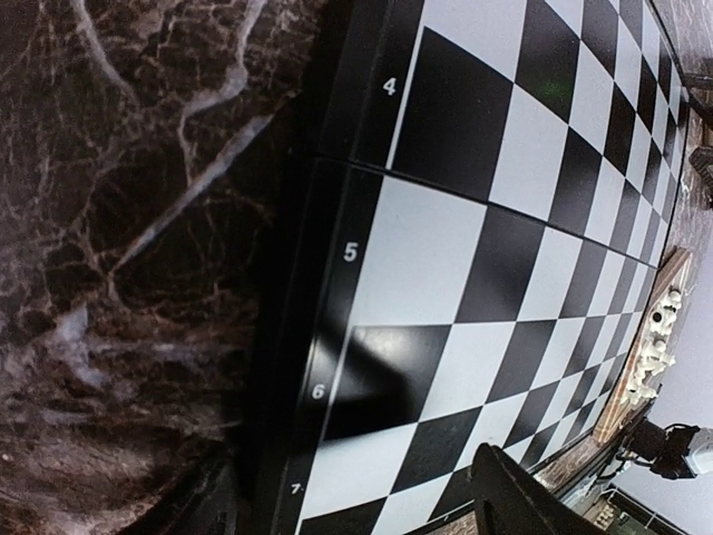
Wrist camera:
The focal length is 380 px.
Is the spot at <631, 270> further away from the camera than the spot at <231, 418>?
Yes

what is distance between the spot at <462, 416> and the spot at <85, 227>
0.119m

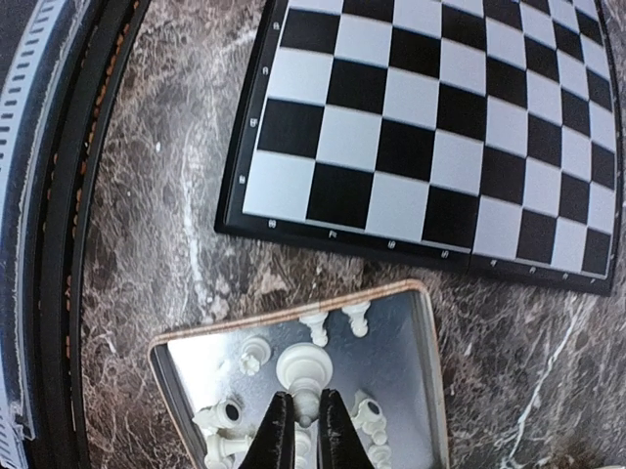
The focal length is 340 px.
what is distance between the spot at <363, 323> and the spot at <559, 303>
0.153m

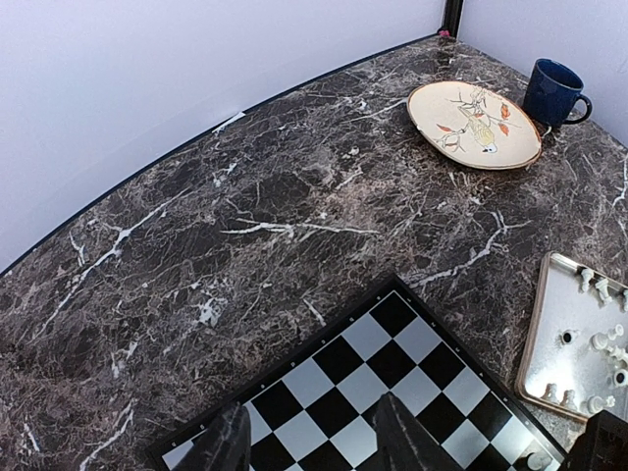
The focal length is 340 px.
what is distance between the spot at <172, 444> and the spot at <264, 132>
0.393m

